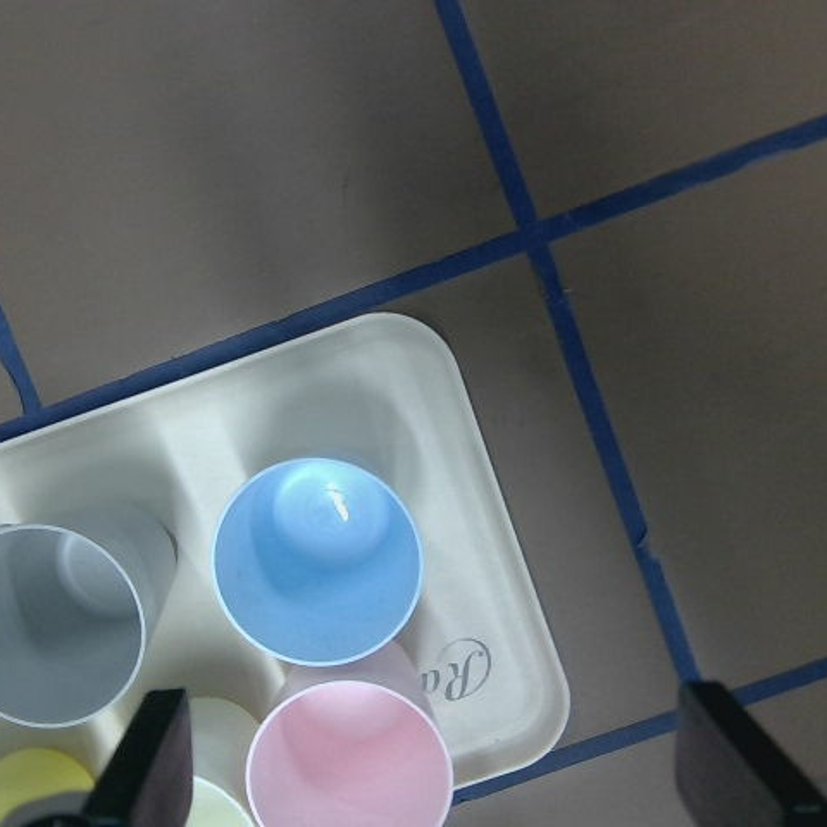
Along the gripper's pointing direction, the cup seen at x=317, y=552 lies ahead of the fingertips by 202 mm.
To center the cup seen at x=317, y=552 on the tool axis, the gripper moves 36 mm left and 27 mm down.
